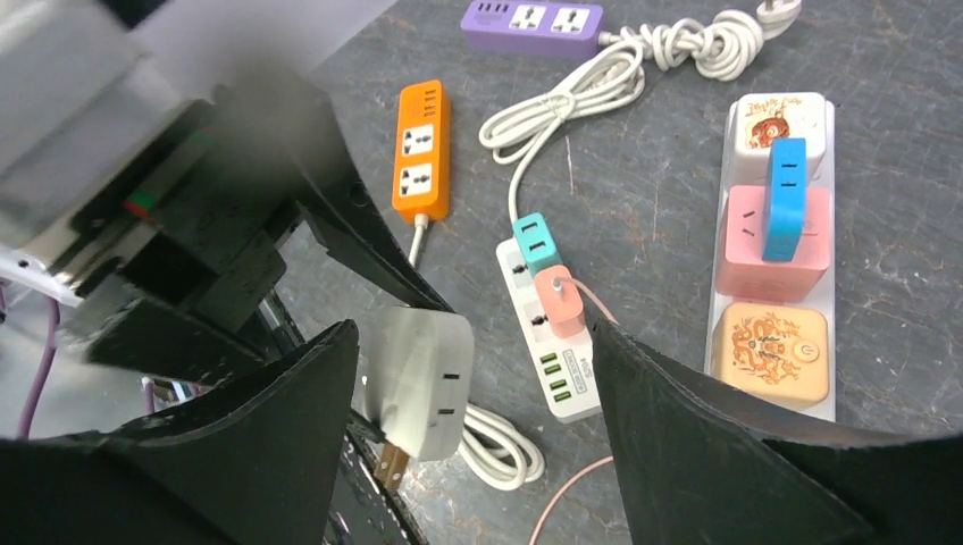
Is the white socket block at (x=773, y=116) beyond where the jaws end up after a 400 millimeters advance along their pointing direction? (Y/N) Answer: N
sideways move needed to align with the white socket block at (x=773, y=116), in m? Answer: 0.211 meters to the right
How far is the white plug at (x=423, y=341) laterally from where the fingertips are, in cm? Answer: 2.0 centimeters to the left
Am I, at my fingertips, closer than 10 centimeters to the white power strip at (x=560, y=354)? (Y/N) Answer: N
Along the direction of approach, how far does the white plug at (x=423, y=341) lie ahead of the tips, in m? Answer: 0.016 meters
